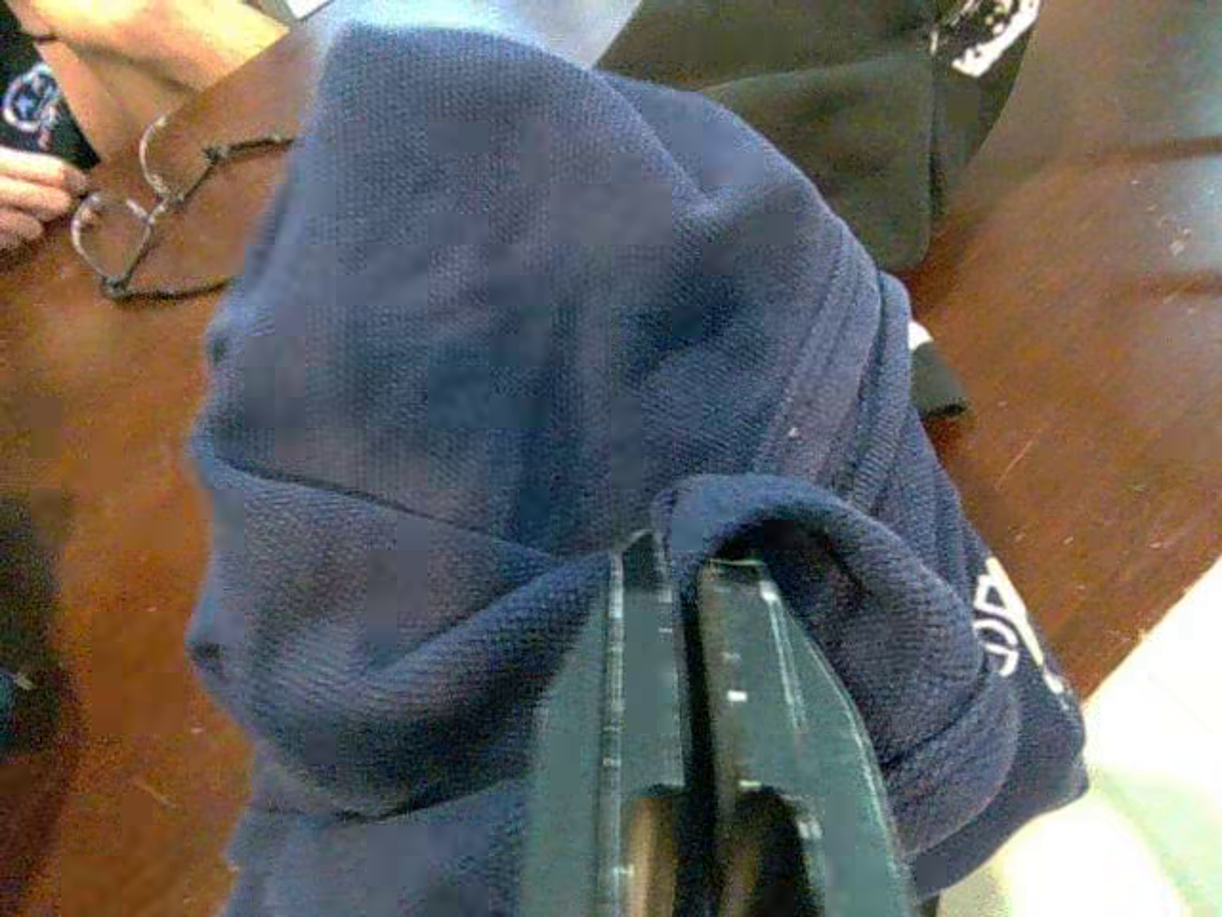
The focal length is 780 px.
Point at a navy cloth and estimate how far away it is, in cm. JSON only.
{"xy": [537, 325], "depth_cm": 11.9}
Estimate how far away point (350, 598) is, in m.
0.106
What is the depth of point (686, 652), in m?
0.077
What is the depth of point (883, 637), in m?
0.086
